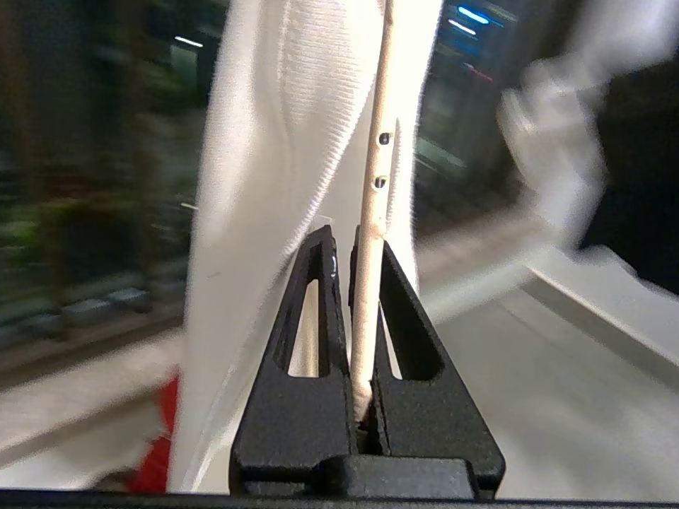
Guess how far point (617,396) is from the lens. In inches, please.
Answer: 48.5
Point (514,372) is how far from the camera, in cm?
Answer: 123.0
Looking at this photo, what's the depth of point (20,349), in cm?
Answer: 64.3
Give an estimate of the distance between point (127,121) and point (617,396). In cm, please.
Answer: 129.8
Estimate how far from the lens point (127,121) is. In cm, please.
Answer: 58.2
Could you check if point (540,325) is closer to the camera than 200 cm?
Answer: yes
